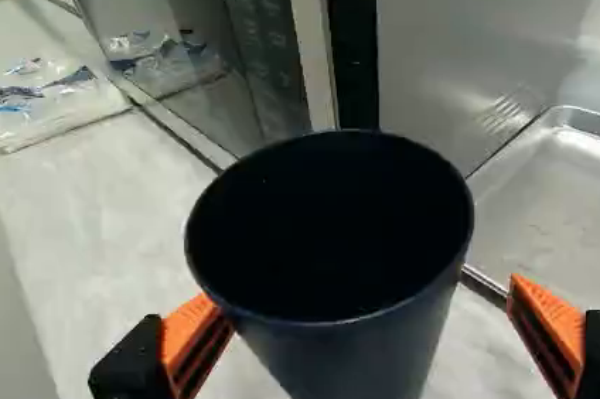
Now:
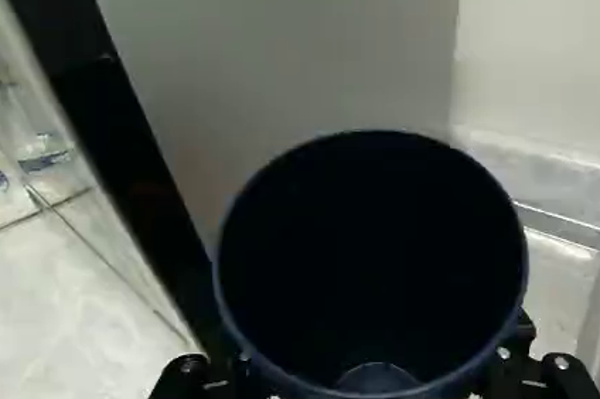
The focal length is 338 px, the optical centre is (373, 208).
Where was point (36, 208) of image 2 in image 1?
[126, 106]
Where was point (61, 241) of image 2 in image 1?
[154, 137]
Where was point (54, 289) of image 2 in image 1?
[155, 178]
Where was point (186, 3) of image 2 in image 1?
out of view
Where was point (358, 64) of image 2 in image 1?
out of view
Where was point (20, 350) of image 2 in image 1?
[130, 228]
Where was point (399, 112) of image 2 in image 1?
out of view
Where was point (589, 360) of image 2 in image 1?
out of view
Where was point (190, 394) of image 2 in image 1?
on the gripper
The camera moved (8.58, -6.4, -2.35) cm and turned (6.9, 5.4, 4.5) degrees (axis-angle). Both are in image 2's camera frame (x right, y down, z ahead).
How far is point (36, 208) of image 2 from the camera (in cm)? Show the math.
Same point in image 1: (126, 106)
Lens distortion: too large to triangulate
Estimated depth ≈ 51.2 cm
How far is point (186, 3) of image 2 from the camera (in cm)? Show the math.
Same point in image 1: out of view, so can't triangulate
Estimated depth ≈ 15.3 cm
